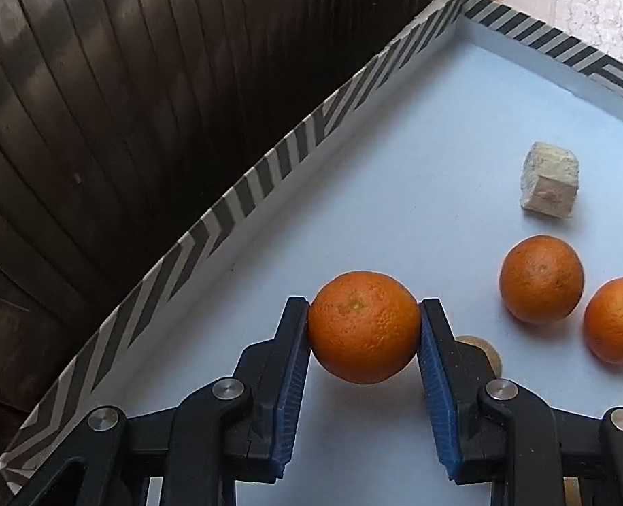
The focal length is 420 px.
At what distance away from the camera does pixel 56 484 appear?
2.25 inches

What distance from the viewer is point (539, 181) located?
0.490ft

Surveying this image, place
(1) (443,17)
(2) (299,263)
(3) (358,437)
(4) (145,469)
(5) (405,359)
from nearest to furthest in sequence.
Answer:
1. (4) (145,469)
2. (5) (405,359)
3. (3) (358,437)
4. (2) (299,263)
5. (1) (443,17)

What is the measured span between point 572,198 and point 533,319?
2.29 inches

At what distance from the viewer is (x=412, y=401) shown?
0.14 metres

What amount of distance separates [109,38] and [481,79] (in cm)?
21.4

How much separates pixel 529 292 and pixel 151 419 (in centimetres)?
11.8

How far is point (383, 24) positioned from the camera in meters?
0.50

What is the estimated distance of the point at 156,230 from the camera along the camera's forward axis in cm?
30.3

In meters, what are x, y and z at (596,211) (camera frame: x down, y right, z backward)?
(-0.018, 0.137, -0.167)

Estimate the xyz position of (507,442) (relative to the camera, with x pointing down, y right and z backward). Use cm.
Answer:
(3.6, 3.5, -6.6)

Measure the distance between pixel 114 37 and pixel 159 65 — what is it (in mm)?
43

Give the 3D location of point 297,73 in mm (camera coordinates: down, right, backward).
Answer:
(-174, -16, -382)

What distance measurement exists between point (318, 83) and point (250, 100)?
120mm

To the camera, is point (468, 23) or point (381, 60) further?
point (468, 23)

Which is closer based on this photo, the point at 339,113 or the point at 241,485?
the point at 241,485

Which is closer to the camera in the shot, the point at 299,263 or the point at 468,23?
the point at 299,263

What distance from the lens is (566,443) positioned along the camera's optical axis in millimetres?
65

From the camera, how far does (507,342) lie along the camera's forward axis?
5.61 inches

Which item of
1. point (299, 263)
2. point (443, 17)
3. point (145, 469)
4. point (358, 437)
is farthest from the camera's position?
point (443, 17)

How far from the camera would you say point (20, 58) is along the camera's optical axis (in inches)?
5.72

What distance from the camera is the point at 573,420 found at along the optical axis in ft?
0.23
